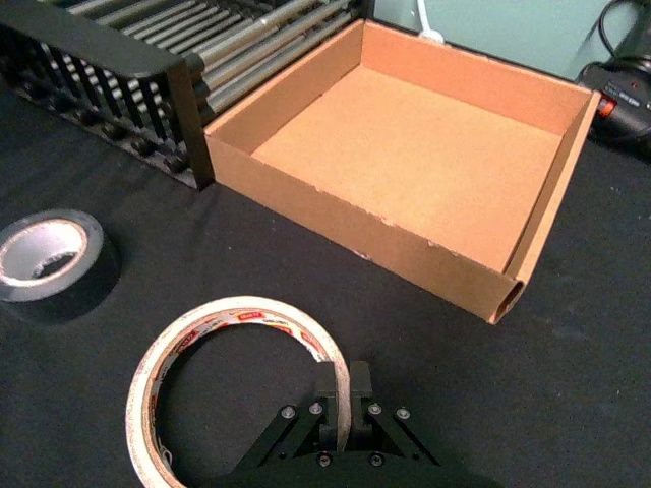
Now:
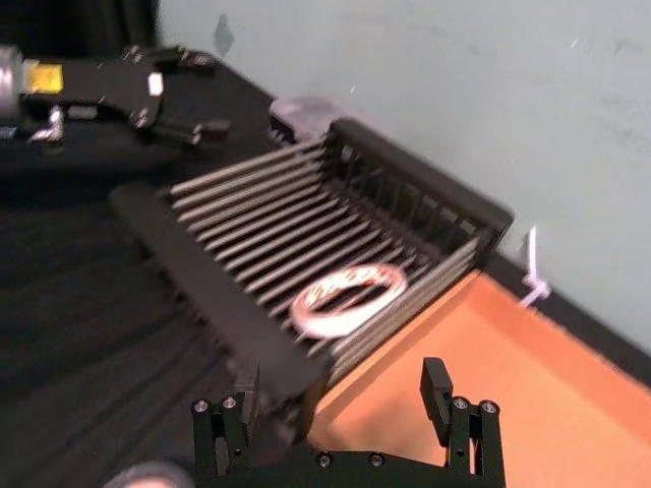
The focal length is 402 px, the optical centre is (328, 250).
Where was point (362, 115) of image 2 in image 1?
out of view
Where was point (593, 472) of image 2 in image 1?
[493, 152]
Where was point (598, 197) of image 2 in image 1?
out of view
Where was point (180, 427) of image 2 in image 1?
[82, 201]
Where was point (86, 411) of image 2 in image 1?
out of view
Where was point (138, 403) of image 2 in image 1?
[33, 194]
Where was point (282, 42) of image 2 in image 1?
out of view
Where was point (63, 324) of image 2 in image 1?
out of view
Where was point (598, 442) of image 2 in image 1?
[497, 133]
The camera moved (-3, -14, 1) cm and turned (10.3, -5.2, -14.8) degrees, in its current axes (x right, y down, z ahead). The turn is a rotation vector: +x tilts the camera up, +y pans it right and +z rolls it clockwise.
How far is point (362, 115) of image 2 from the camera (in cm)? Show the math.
In image 1: out of view, so can't triangulate
Depth ≈ 55.6 cm
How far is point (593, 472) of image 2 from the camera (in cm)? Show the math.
In image 1: (493, 152)
Lens distortion: small
With the camera's turn undone = (493, 152) rotated by (-10.3, 5.2, 14.8) degrees = (545, 274)
Parallax in y = 274 − 472 = -198 px
Pixels from centre = 274 − 250 = 24 px
Depth = (focal length × move down − pixels from centre × move ahead) ÷ parallax = (402 × (-14) − 24 × 1) ÷ (-198) = (-5628 − 24) ÷ (-198) = -5652 ÷ (-198) = 28.5 cm
